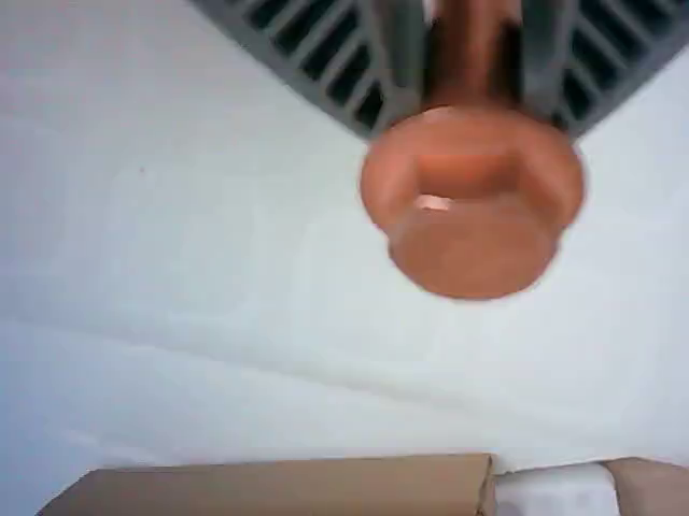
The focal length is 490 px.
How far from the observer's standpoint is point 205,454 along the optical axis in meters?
0.310

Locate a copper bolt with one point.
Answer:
[470, 209]
